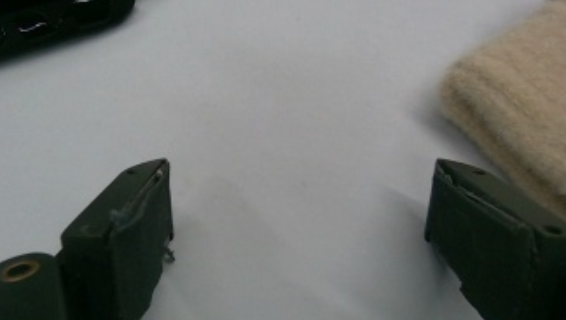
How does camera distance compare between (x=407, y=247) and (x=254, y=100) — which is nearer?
(x=407, y=247)

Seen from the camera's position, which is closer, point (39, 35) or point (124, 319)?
point (124, 319)

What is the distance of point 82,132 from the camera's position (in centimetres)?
12.2

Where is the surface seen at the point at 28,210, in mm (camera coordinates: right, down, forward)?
(-75, 15, 109)

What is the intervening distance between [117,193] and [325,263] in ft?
0.194

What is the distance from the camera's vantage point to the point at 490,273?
0.072 meters

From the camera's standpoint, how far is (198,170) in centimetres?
11.7

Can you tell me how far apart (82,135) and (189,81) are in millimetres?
40

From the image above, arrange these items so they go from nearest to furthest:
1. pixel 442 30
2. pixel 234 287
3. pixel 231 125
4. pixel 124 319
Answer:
pixel 124 319
pixel 234 287
pixel 231 125
pixel 442 30

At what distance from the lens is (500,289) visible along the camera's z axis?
0.069 metres

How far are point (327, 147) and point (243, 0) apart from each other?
0.075 meters

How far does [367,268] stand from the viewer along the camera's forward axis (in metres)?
0.106

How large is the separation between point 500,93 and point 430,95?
29mm

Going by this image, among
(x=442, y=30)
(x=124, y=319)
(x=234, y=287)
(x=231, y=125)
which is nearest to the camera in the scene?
(x=124, y=319)

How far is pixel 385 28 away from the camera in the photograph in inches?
5.85

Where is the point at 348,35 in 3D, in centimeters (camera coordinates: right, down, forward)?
(2.5, -4.7, 14.6)

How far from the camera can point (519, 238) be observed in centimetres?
6.4

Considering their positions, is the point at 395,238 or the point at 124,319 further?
the point at 395,238

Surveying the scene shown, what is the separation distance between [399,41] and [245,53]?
5.8 cm

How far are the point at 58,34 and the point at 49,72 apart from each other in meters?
0.016

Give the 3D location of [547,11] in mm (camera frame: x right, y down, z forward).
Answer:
(81, -46, 119)

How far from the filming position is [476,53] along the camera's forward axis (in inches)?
4.48

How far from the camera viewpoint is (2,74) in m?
0.133
